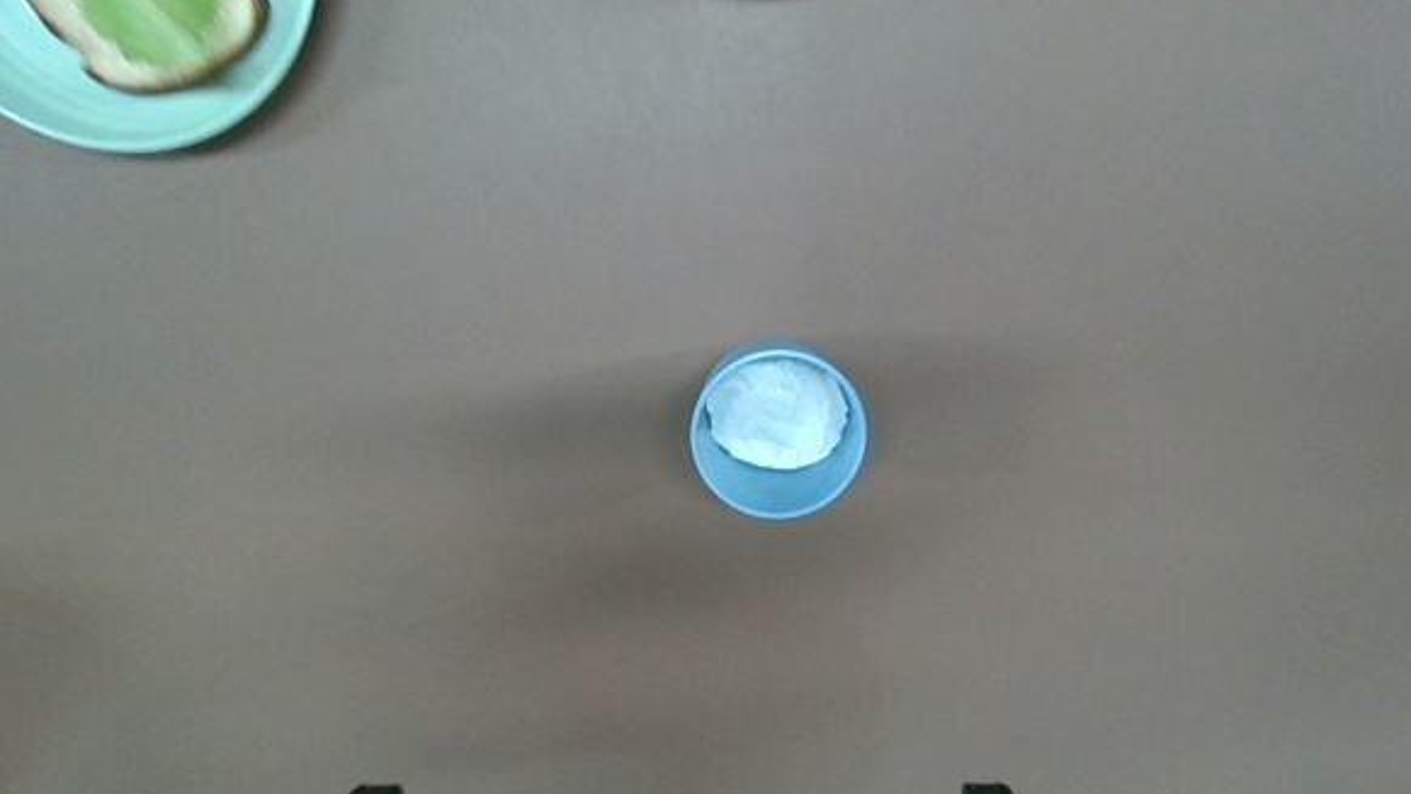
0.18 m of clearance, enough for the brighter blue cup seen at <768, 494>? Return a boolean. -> true
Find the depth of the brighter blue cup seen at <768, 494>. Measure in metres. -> approximately 0.485 m
